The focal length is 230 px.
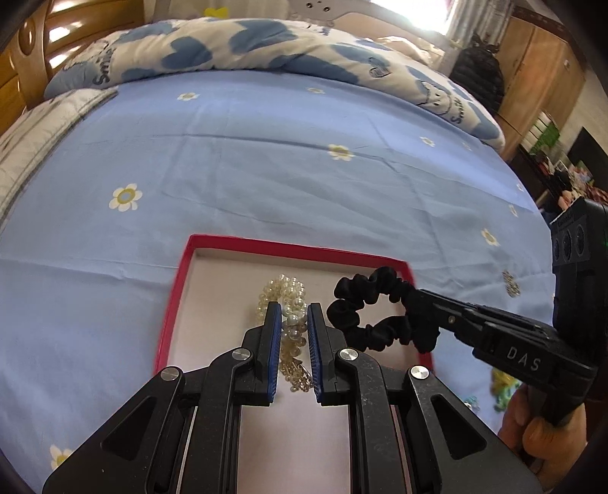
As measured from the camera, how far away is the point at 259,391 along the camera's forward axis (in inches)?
2.61

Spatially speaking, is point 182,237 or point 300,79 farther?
point 300,79

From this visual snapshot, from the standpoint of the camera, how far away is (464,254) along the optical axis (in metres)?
0.287

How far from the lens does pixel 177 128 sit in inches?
12.56

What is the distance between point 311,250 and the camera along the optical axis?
21.3cm

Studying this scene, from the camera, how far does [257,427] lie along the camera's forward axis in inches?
5.29

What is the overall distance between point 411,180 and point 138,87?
707 mm

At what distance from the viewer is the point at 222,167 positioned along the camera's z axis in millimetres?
283

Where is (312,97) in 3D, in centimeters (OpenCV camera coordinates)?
(4.8, -37.0, 48.3)

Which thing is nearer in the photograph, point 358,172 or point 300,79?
point 358,172

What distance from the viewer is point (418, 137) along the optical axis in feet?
1.627

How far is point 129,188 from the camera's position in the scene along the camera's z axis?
0.236 m

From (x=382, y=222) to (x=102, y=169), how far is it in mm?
404

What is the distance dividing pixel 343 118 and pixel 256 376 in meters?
0.509

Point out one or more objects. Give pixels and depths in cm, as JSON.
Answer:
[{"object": "bed", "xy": [266, 170], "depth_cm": 29.4}, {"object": "red box", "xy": [173, 304], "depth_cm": 15.8}]

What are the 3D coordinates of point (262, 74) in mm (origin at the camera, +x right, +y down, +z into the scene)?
(-89, -506, 534)

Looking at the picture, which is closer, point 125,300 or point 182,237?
point 125,300

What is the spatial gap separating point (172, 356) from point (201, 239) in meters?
0.104
